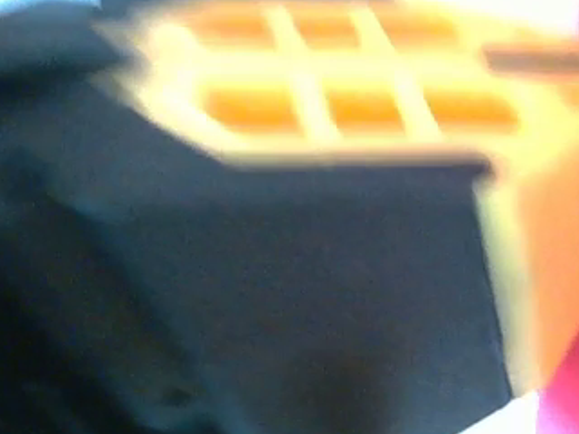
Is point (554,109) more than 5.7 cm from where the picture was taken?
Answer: Yes.
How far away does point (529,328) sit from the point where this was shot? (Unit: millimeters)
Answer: 76 mm.
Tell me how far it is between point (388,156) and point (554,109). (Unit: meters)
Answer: 0.024 m.
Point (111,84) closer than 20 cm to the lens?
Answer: Yes.
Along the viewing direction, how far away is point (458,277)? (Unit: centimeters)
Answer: 6.9 cm.
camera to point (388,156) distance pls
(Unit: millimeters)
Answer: 69 mm.
